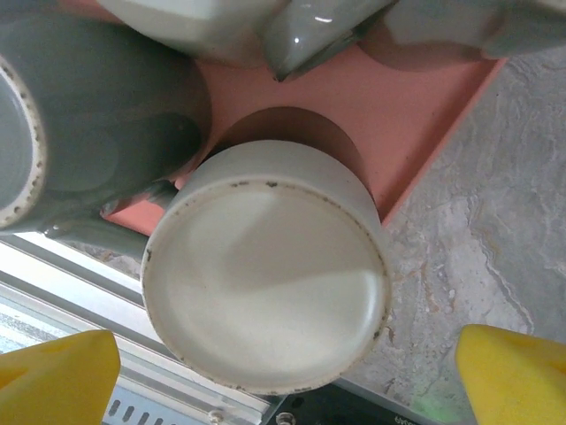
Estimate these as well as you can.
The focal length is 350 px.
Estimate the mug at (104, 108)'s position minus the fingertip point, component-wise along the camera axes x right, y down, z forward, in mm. [-53, -66, 6]
